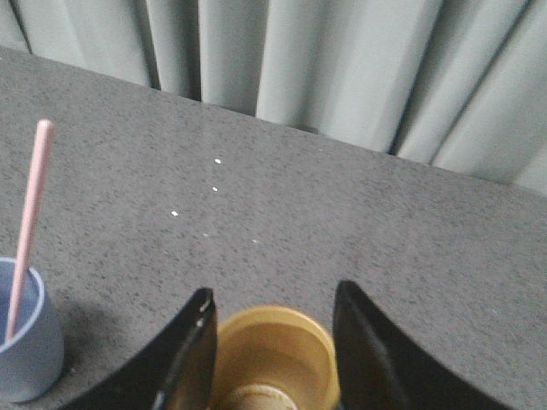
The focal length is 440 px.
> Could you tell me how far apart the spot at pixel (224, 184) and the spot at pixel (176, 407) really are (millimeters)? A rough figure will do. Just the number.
447
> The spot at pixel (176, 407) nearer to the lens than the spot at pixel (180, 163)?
yes
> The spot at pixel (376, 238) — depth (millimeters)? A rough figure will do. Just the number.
479
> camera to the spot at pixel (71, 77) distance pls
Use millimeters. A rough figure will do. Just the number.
631
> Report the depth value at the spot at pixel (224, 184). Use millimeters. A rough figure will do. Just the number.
515
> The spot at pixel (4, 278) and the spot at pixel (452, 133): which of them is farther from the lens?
spot at pixel (452, 133)
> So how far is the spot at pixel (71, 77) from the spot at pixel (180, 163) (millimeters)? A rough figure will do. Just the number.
240
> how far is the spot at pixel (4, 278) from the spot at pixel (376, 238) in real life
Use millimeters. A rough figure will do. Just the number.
341
